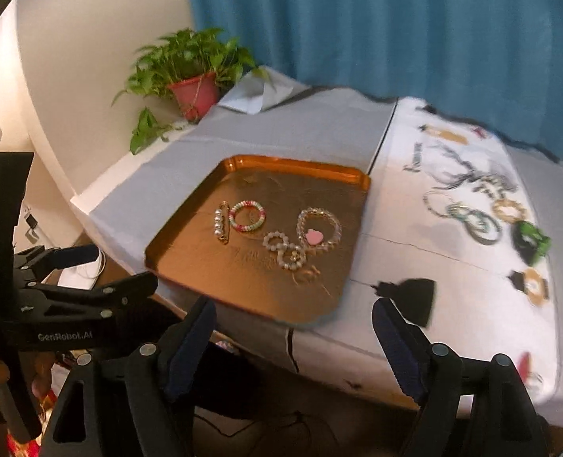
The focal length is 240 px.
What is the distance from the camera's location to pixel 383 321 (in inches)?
3.74

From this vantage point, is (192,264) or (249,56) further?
(249,56)

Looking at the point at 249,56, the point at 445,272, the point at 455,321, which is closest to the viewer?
the point at 455,321

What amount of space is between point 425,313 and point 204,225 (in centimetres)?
28.7

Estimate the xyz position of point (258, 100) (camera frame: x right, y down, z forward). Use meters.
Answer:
(-0.066, -0.353, 0.606)

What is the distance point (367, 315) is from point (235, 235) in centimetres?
18.0

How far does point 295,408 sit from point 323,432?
0.108 m

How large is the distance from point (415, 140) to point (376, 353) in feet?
1.380

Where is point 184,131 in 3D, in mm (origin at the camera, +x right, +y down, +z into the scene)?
(-278, -277, 619)

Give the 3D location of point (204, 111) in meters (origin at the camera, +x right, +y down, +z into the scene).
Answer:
(-0.223, -0.334, 0.618)

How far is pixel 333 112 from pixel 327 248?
1.420ft

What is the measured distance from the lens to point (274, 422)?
1.708 feet

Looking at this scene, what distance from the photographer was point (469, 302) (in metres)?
0.185

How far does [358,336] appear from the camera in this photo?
0.626 feet

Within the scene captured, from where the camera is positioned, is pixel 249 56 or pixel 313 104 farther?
pixel 313 104

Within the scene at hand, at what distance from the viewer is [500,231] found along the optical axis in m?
0.234

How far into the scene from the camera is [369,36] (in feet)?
1.520

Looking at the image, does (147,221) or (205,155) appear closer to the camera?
(147,221)

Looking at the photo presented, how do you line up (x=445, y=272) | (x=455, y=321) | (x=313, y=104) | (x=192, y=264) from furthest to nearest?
(x=313, y=104)
(x=192, y=264)
(x=445, y=272)
(x=455, y=321)

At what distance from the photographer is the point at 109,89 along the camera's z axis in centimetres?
47.1

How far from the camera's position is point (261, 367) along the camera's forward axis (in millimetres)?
642

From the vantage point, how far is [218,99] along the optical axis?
62.1cm

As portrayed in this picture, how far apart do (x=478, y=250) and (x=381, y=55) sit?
539mm
